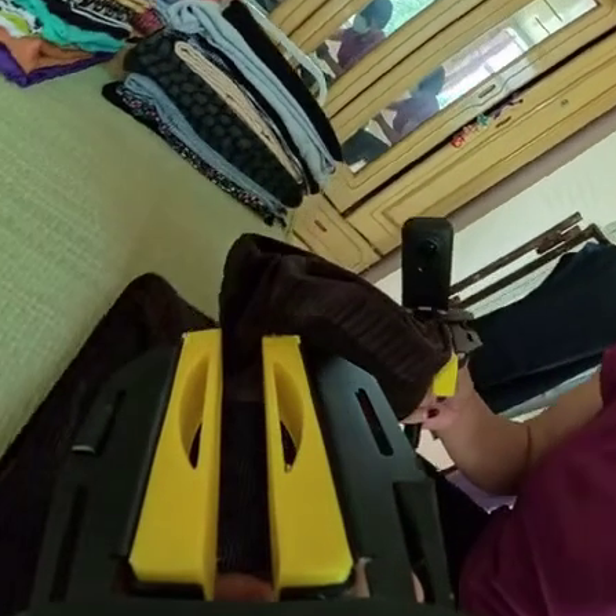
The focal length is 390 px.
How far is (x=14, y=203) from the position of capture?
411 millimetres

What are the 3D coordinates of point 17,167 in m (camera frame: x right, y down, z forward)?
(-0.406, -0.217, 0.439)

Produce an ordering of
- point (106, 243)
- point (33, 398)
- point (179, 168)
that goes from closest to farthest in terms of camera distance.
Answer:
point (33, 398) < point (106, 243) < point (179, 168)

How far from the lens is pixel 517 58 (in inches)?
62.10

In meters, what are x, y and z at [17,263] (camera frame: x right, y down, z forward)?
(-0.343, -0.062, 0.378)

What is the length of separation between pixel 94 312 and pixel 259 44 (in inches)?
24.05

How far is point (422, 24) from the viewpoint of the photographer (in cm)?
154.5

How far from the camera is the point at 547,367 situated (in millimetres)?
1203

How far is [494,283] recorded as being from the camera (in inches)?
62.85

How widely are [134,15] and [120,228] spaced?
561mm

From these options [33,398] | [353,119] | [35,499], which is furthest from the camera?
[353,119]

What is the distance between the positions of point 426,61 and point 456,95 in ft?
0.770

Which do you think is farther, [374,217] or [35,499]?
[374,217]

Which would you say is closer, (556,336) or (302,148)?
(302,148)

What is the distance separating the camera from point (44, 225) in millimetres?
437

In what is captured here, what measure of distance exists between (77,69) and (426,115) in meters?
1.668

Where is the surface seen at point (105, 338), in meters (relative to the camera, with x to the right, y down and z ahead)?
(-0.238, 0.032, 0.416)

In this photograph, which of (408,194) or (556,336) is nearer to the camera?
(556,336)

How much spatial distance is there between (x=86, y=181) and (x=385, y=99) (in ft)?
5.484

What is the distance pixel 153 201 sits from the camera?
655 mm

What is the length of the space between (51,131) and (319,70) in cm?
140.3

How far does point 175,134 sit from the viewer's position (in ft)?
2.485

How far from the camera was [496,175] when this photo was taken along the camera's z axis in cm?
205.3
